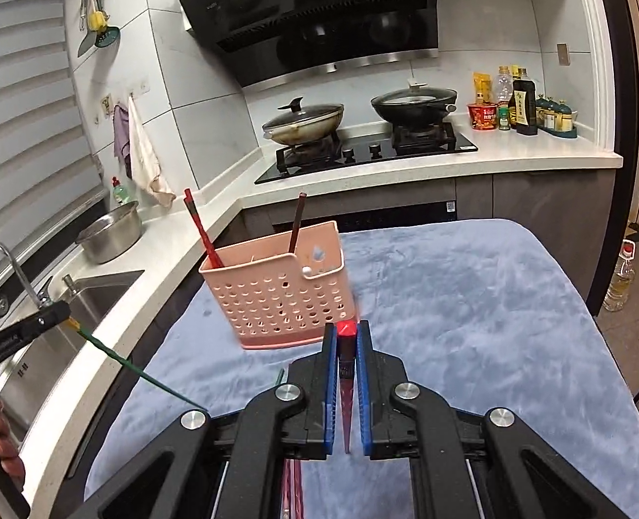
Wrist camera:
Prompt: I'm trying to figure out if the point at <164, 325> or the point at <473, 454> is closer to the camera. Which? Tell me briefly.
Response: That's the point at <473, 454>.

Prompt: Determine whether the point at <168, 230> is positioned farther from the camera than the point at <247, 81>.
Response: No

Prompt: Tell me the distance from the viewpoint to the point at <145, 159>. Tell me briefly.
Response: Approximately 0.878 m.

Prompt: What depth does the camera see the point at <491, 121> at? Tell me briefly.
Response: It's roughly 1.019 m from the lens.

